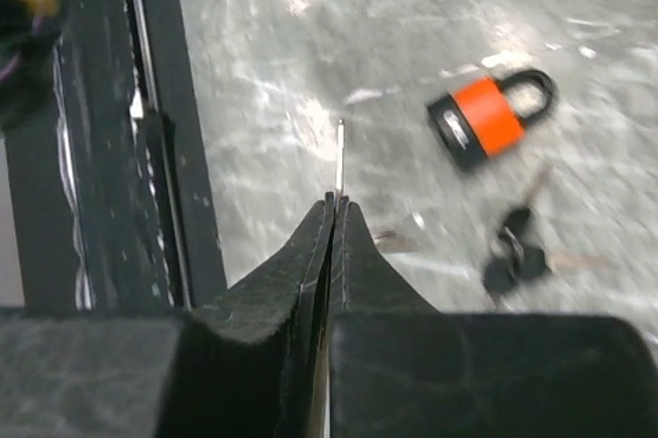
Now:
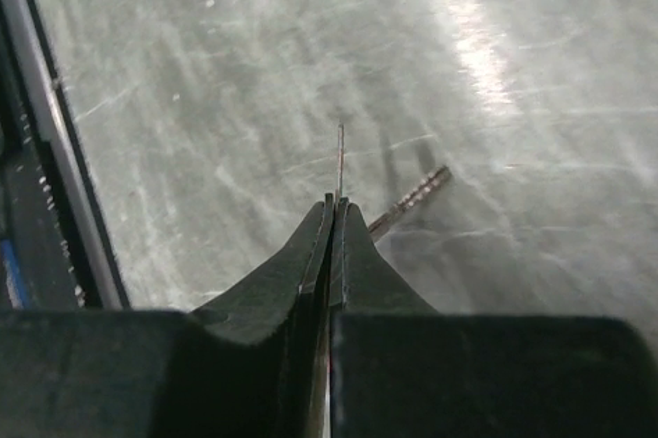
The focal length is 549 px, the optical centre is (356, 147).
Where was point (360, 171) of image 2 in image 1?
out of view
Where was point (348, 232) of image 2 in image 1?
on the gripper
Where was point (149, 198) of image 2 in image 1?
[235, 2]
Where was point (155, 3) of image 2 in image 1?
out of view
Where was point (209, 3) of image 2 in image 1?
out of view
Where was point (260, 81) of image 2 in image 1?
out of view
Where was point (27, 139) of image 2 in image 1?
out of view
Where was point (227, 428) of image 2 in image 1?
on the gripper
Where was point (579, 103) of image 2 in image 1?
out of view
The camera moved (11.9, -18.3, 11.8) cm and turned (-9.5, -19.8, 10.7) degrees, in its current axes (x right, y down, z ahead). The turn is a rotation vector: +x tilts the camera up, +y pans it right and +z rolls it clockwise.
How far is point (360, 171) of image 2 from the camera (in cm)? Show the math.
In image 1: out of view, so can't triangulate
Estimated depth ≈ 18.8 cm
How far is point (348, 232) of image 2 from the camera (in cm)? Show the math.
In image 1: it moves with the camera, so can't triangulate
Estimated depth ≈ 11.7 cm
